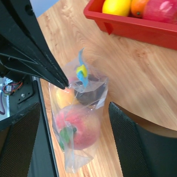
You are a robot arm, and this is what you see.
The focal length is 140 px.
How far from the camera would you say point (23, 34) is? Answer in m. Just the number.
0.120
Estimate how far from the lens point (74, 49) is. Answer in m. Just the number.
0.421
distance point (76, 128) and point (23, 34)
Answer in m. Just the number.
0.128
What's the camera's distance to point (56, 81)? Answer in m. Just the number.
0.149
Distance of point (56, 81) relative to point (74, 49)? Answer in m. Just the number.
0.292
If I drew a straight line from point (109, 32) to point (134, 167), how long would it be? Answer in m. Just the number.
0.332
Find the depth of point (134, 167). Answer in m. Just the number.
0.091
